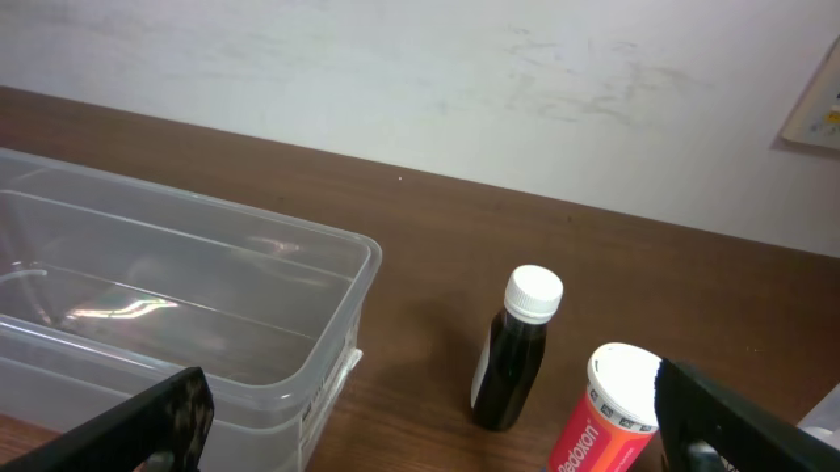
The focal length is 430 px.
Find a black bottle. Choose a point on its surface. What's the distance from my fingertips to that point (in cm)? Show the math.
Where the fingertips would meet: at (415, 390), depth ≈ 9.5 cm
Black bottle: at (515, 346), depth ≈ 24.3 cm
Forward = object depth - fingertip depth = 24.3 - 9.5 = 14.8 cm
Right of the fingertips ≈ 5.7 cm
Down from the fingertips ≈ 2.9 cm
Straight-line distance = √(forward² + right² + down²) = √(14.8² + 5.7² + 2.9²) = 16.1 cm
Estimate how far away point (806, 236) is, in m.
0.592
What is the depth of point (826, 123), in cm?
52.3
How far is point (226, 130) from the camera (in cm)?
66.7
